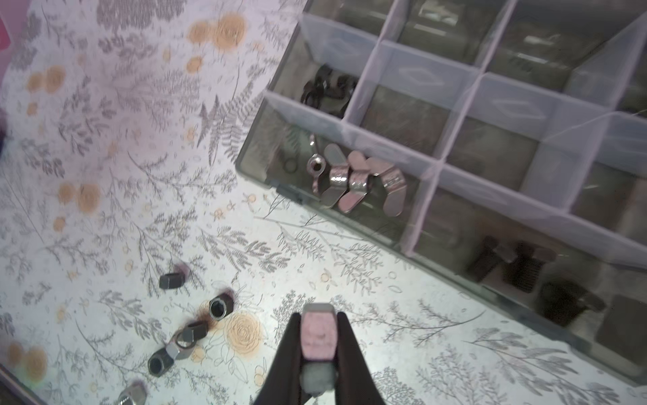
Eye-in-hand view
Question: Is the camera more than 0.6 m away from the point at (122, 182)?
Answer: Nope.

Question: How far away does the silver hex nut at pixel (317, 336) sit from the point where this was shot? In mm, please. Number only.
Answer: 76

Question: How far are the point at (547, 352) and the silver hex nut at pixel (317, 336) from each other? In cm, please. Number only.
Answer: 21.4

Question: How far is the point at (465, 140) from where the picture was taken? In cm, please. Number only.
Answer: 19.9

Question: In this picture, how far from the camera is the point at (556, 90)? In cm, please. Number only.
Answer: 18.7

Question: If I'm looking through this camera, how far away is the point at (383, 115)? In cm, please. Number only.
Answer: 21.8

